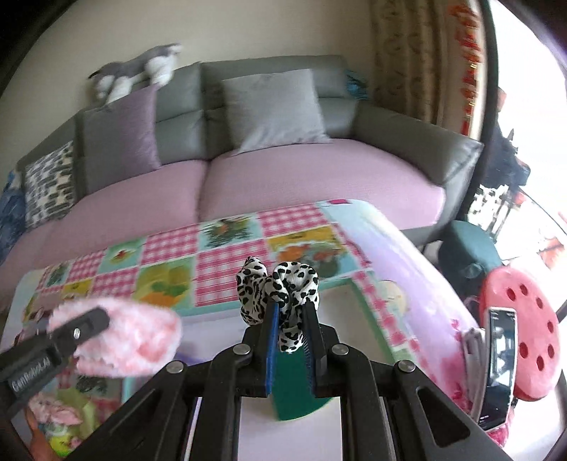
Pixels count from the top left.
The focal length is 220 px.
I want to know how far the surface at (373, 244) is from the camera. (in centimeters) 35 centimeters.
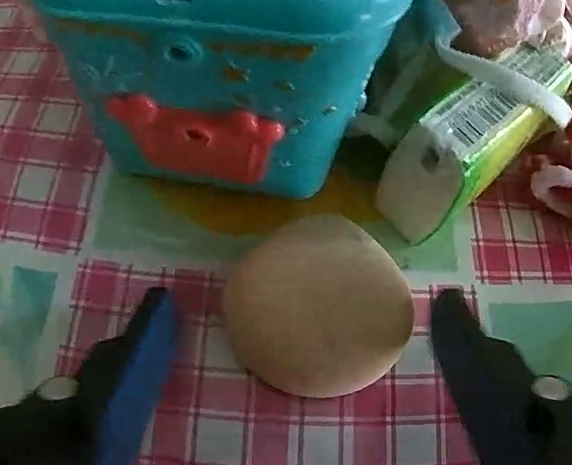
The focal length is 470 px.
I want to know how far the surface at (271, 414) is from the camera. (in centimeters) 12 centimeters.
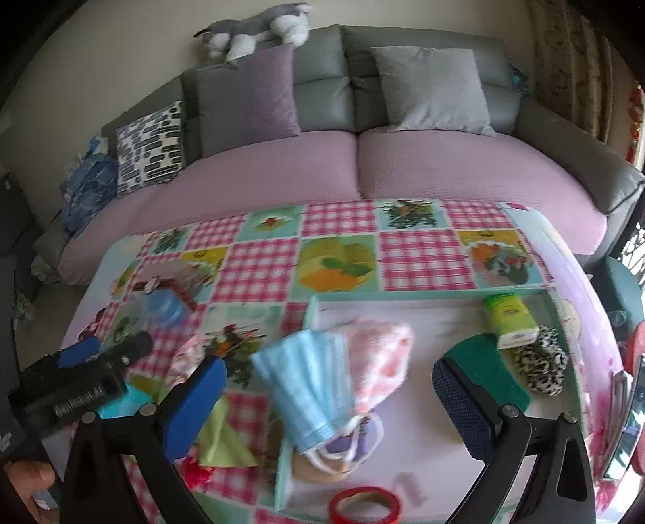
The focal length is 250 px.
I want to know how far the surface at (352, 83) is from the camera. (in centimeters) 74 centimeters.
